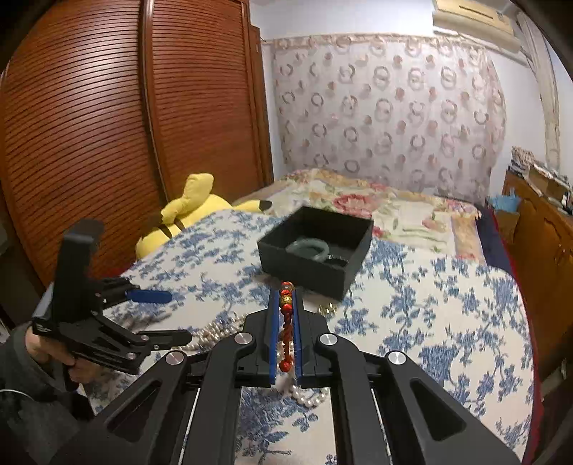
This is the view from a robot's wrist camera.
- Estimate the true distance between the spot at (390, 204) and the spot at (433, 184). Report lengths in centimeters. Spell it out.
- One hundred three centimetres
- How much more depth does the spot at (433, 184) have than the spot at (156, 96)? Report lengths in centimeters. Spell it out.
- One hundred two centimetres
- Can you tell how far the spot at (295, 161) is from the camera? Report lengths in centimeters. Spell it out.
- Two hundred thirty-two centimetres
- Looking at this photo, what's the depth of the spot at (390, 204)? Report lengths in centimeters. Spell it out.
- One hundred thirteen centimetres
- What's the camera's distance to the spot at (161, 230)? Report lengths in centimeters. Spell it out.
- Sixty-four centimetres
- What depth would a depth sensor at the camera report for the spot at (364, 176)? Report lengths in centimeters. Spell it out.
- Two hundred two centimetres
- how far away is the spot at (161, 230) from the spot at (156, 96)
Report lengths in centimeters. Spell it out.
- Fifty-nine centimetres
